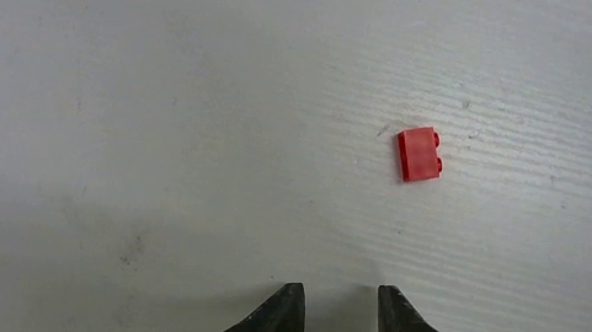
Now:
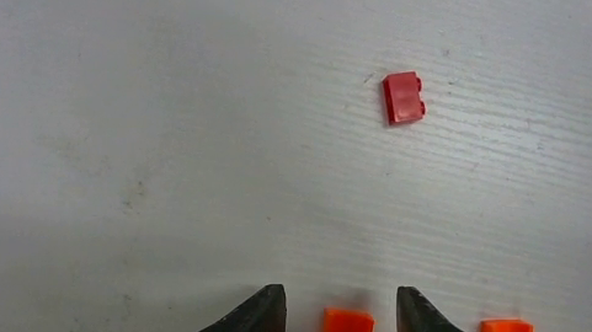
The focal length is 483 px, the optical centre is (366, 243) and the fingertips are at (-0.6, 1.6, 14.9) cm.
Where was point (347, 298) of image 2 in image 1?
out of view
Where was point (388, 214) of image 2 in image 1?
[400, 273]
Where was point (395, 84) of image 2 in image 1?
[411, 140]
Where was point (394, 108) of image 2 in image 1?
[409, 165]
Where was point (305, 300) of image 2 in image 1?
out of view
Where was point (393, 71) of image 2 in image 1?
[409, 125]
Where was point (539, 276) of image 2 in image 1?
out of view
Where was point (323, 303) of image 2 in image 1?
out of view
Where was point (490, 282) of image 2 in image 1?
out of view
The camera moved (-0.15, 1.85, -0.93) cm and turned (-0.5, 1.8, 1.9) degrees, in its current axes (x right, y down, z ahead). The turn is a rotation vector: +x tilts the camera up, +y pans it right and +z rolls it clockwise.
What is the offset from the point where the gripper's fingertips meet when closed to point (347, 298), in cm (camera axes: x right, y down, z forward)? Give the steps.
Same point in image 1: out of view, so can't triangulate
Depth by eye ≈ 16.7 cm
Right of the camera = (x - centre x) × depth / focal length = (347 - 366) × 16.7 / 483 = -0.7 cm
Down from the camera = (y - centre y) × depth / focal length = (298 - 243) × 16.7 / 483 = 1.9 cm
From the fingertips = (right, down, depth) - fingertips = (-0.7, 1.9, 16.7) - (-0.6, 1.6, 14.9) = (-0.1, 0.3, 1.8) cm
Is that point where the fingertips would close? maybe
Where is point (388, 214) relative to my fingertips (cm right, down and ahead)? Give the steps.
Same point in image 1: (400, 273)
Lens distortion: small
Corrected for the turn = (400, 273) rotated by (0.5, -1.8, -1.9) degrees = (386, 268)
Disparity in y = 268 - 214 = 54 px
Pixels from centre = 268 - 243 = 25 px
Depth = (focal length × move down - pixels from centre × move ahead) / disparity = (483 × 1.85 - 25 × (-0.93)) / 54 = (893.55 - (-23.25)) / 54 = 916.8 / 54 = 17.0 cm
Right of the camera = (x - centre x) × depth / focal length = (388 - 366) × 17.0 / 483 = 0.8 cm
Down from the camera = (y - centre y) × depth / focal length = (214 - 243) × 17.0 / 483 = -1.0 cm
From the fingertips = (right, down, depth) - fingertips = (0.8, -1.0, 17.0) - (-0.6, 1.6, 14.9) = (1.4, -2.6, 2.1) cm
Is that point where the fingertips would close? no
